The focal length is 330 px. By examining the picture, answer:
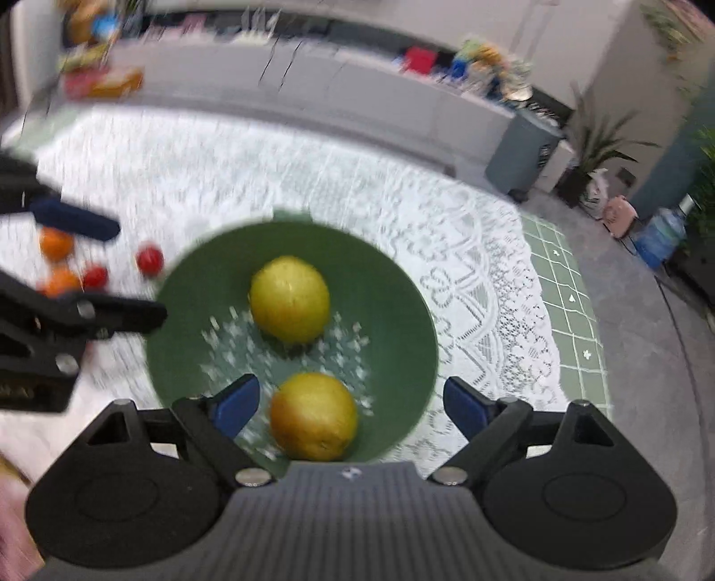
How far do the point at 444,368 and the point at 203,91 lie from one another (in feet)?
6.240

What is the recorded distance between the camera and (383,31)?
135.5 centimetres

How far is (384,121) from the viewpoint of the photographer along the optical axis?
1.513 meters

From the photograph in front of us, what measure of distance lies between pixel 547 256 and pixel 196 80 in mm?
1895

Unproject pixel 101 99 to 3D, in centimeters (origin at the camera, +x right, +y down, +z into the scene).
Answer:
(-149.0, -119.2, 128.6)

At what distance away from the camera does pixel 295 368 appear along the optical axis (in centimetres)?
27.8

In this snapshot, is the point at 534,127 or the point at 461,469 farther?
the point at 534,127

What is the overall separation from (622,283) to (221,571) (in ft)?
6.236

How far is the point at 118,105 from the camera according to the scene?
1278 mm

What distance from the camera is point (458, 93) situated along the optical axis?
1327 mm

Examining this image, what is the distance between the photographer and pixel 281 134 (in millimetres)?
500

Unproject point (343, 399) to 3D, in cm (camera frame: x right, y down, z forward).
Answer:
(-0.6, 6.3, 20.9)

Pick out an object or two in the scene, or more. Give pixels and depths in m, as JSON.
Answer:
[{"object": "pear", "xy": [289, 298], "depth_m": 0.251}, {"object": "colander", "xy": [402, 313], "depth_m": 0.260}, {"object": "mango", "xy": [314, 417], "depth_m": 0.195}]

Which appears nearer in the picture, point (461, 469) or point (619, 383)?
point (461, 469)

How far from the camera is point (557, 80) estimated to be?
4.204 ft

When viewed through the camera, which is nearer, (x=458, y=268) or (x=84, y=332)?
(x=84, y=332)

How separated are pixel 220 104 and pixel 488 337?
1673 mm

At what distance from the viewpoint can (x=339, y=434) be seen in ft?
0.635
